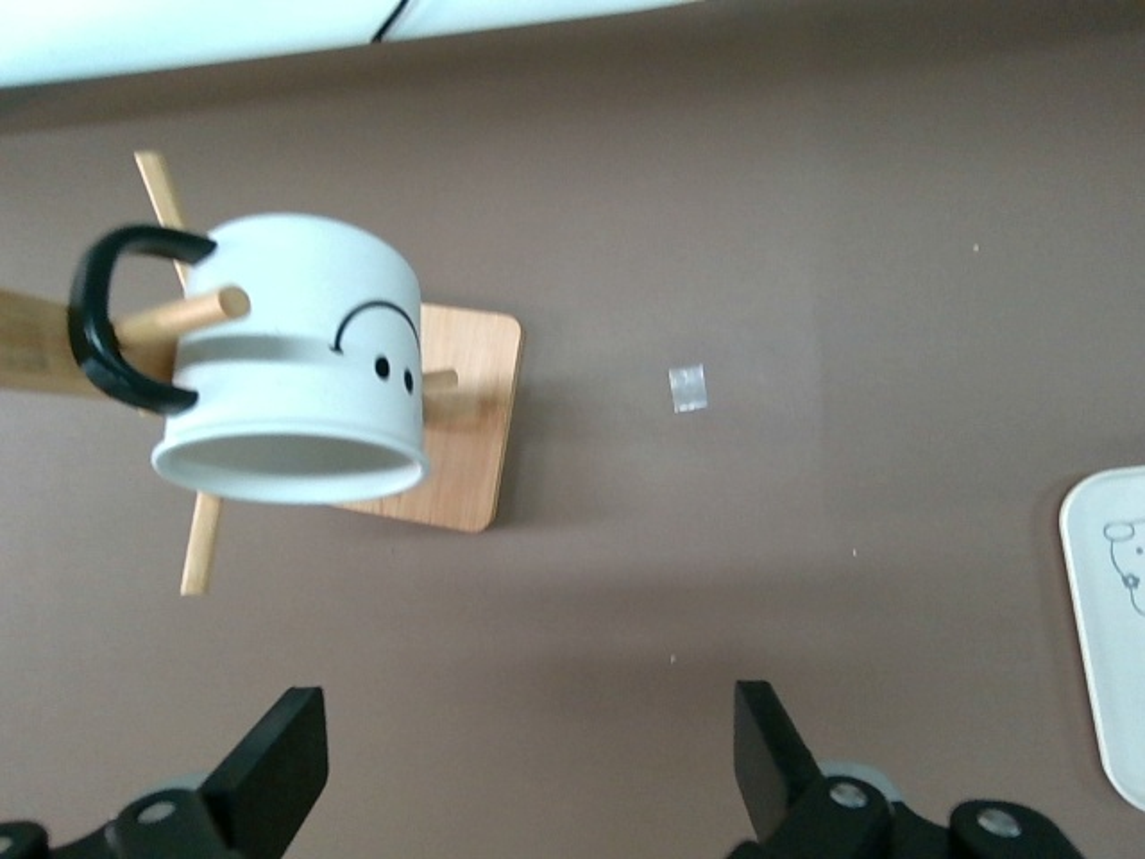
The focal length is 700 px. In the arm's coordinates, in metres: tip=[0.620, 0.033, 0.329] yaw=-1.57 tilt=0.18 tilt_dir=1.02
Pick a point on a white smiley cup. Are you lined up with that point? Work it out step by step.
White smiley cup: at (292, 403)
Spot straight below the gripper: (639, 526)
Error right in the image ≈ -0.088 m
Error up in the image ≈ 0.076 m
Image right, in the arm's axes = (cos(yaw), sin(yaw)) = (cos(-1.57), sin(-1.57)) = (0.001, -1.000)
Image up, in the arm's axes = (-sin(yaw), cos(yaw)) = (1.000, 0.001)
Move = error right · image right + error up · image up = -0.088 · (0.001, -1.000) + 0.076 · (1.000, 0.001) = (0.076, 0.088) m
Target = tip + move = (0.620, 0.033) + (0.076, 0.088) = (0.696, 0.121) m
Distance to move = √(0.076² + 0.088²) = 0.116 m
Lined up (within 0.02 m)? 0.116 ≥ 0.02, so no
